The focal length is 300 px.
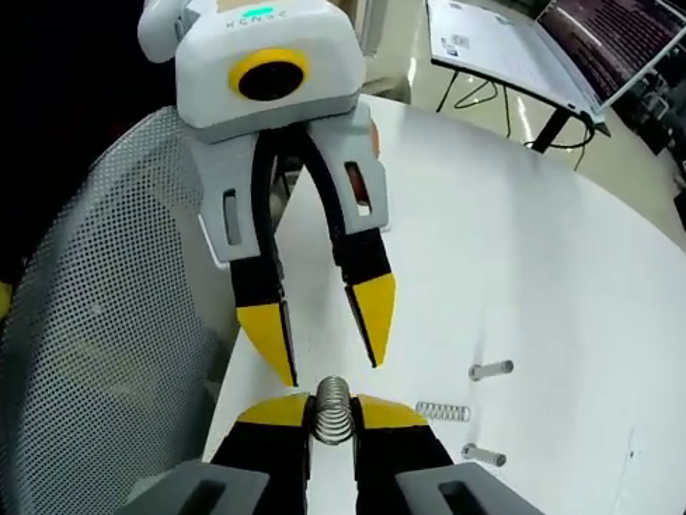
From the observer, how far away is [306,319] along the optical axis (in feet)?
0.893

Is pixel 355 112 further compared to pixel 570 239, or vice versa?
pixel 570 239

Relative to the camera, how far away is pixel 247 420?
82 mm

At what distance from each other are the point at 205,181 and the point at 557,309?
15.28 inches

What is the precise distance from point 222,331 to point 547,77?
0.527 metres

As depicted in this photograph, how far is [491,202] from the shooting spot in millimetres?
356

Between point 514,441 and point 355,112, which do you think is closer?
point 355,112

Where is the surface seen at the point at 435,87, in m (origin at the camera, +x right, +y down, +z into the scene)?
(0.671, -1.211, 1.801)

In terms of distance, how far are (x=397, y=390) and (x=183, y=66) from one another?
0.904 feet

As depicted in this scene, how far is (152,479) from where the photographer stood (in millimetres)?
169

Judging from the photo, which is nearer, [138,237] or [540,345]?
[138,237]

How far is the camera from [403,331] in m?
0.274

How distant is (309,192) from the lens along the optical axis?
33.7cm

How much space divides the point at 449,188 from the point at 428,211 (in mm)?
53

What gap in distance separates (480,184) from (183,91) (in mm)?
377

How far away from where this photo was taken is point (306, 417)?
0.090m

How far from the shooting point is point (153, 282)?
0.196 meters

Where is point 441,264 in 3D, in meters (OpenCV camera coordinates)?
(0.106, 0.007, 0.309)

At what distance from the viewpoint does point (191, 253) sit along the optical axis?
22.8 centimetres

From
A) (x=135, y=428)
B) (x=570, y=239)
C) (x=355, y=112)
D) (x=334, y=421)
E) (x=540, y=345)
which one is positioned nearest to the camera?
(x=334, y=421)

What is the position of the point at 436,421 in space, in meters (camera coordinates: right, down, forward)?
(0.090, 0.152, 0.238)

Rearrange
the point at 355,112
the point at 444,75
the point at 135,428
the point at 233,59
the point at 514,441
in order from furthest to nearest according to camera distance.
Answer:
1. the point at 444,75
2. the point at 514,441
3. the point at 135,428
4. the point at 355,112
5. the point at 233,59

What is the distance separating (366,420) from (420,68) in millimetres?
2465
